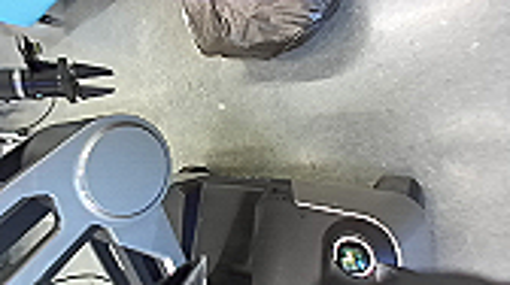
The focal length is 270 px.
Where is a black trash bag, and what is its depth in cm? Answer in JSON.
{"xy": [241, 28], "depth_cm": 57.8}
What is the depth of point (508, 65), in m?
0.47
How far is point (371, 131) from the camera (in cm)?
60.8
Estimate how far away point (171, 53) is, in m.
1.01
